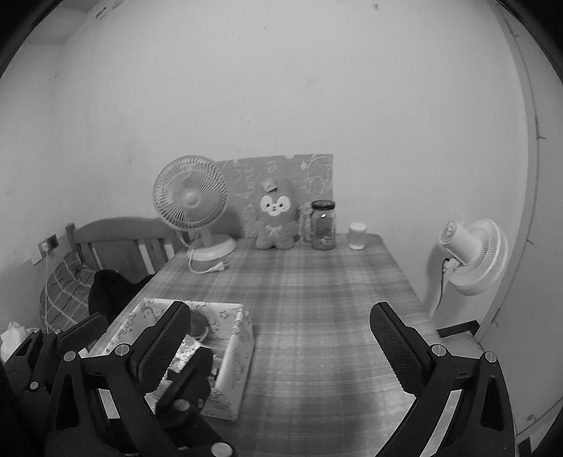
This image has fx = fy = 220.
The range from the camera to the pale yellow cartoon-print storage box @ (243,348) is 0.276 m.
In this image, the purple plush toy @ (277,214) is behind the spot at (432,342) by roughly 0.362 m.
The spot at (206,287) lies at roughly 0.524 m from the camera.
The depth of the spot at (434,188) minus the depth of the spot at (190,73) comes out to 0.093 m.
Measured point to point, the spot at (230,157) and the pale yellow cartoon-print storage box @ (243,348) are 0.608 m apart.
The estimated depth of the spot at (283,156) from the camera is 0.670 m.
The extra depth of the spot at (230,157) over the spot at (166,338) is 0.605 m.
